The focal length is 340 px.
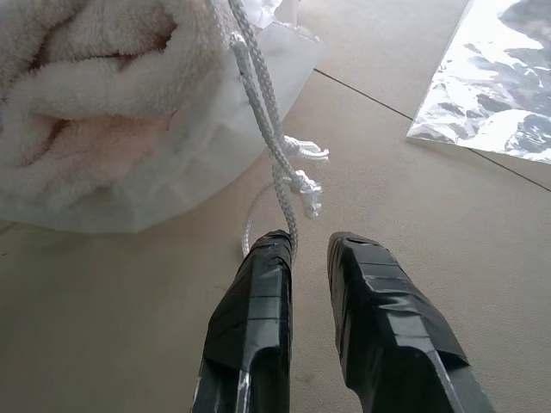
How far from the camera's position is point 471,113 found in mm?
181

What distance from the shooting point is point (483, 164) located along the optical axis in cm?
16.9

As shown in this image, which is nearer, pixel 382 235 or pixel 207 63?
pixel 207 63

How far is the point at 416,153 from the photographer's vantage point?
0.175m

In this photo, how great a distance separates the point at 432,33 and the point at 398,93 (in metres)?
0.069

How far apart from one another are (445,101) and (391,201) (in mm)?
78

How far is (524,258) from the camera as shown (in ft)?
0.444

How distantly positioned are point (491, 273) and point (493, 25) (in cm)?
17.6

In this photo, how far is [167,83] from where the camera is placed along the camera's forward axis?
0.085 meters

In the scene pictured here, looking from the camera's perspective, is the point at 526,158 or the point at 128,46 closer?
the point at 128,46

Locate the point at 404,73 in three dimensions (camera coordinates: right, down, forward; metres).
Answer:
(0.087, -0.084, 0.208)

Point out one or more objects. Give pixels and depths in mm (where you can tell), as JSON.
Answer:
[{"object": "towel", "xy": [81, 94], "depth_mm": 95}, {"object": "cord", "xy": [274, 145]}]

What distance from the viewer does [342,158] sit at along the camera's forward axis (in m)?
0.176

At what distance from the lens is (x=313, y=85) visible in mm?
211

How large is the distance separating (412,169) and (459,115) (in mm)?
47

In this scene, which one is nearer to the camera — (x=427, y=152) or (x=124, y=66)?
(x=124, y=66)

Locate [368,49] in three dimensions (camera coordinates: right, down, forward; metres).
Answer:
(0.071, -0.107, 0.225)

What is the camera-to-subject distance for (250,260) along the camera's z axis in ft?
0.249
